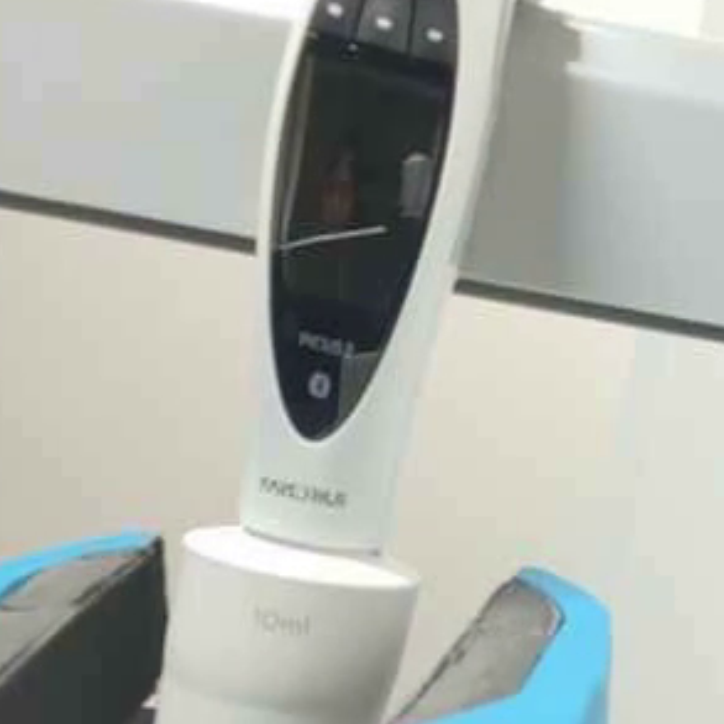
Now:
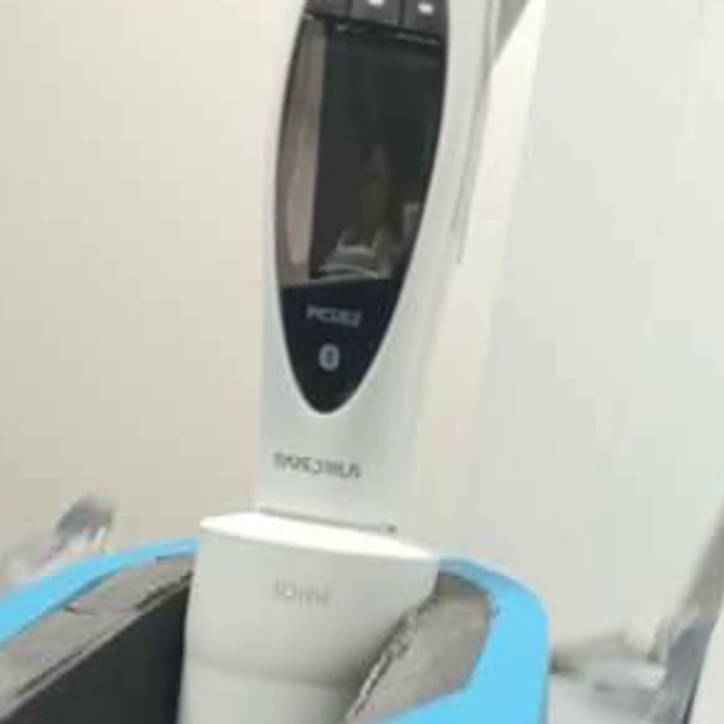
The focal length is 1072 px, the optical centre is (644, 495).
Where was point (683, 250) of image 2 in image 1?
out of view
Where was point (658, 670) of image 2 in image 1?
out of view
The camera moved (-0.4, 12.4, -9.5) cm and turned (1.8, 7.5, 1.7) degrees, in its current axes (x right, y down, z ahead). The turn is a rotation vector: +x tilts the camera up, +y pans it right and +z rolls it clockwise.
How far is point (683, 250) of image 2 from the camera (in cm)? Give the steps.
In image 1: out of view, so can't triangulate
Estimated depth: about 42.7 cm
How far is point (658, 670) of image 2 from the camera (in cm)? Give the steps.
In image 1: out of view, so can't triangulate
Estimated depth: about 37.4 cm
